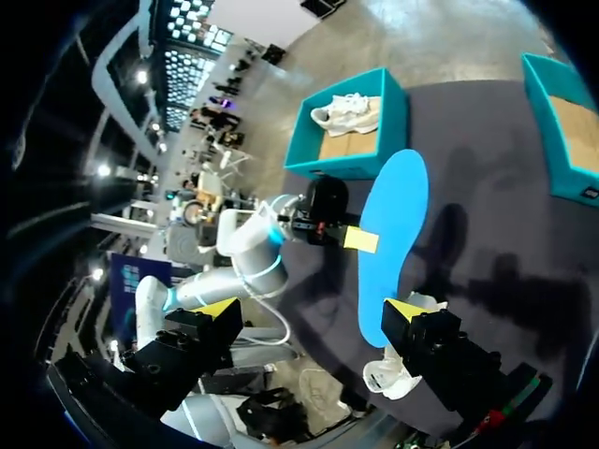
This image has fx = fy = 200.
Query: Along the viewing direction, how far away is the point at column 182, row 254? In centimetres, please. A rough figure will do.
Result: 255 centimetres from the camera.
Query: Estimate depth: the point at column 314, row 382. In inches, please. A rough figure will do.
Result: 60 inches.
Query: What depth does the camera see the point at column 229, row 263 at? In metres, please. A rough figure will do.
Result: Looks like 3.10 metres.
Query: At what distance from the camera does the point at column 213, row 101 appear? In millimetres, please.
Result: Depth: 4896 millimetres.
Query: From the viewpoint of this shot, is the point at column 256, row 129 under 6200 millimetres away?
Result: Yes.
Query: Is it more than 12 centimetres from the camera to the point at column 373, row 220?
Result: Yes.
